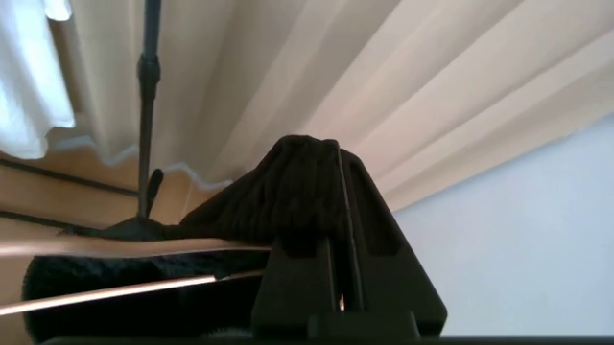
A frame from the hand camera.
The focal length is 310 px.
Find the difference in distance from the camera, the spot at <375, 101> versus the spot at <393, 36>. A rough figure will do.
166 mm
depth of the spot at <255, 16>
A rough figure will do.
648 mm
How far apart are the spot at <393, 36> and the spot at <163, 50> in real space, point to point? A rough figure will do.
510 mm
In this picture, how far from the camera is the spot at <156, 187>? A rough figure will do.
1171 mm
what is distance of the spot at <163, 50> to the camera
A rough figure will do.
704 mm
